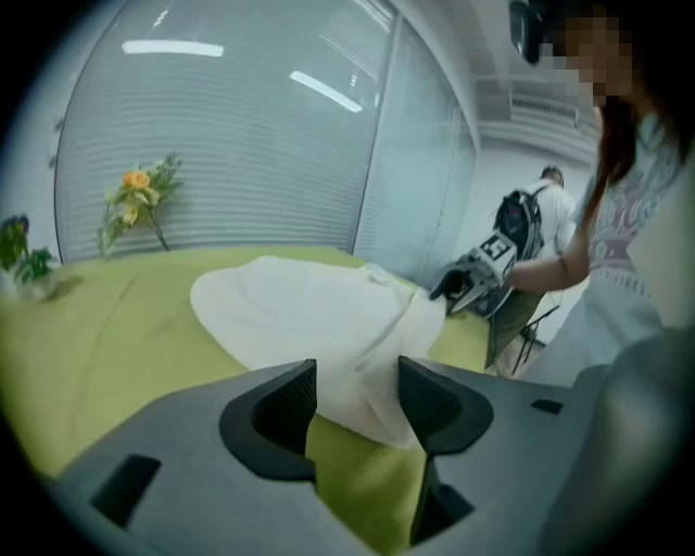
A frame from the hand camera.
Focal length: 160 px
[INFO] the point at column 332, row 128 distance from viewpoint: 0.465m
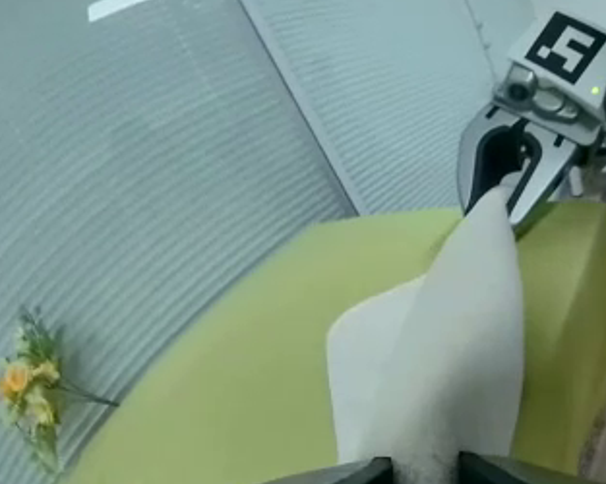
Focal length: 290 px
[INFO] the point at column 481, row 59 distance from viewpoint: 1.090m
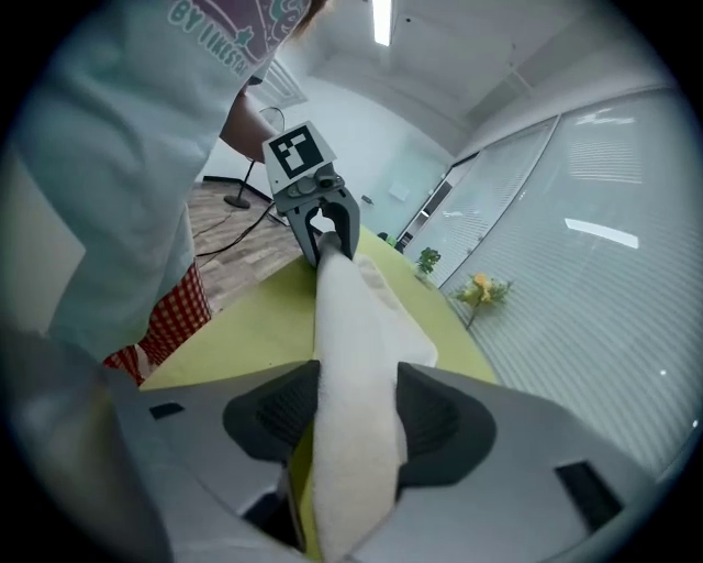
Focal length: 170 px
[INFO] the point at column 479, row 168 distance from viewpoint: 1.195m
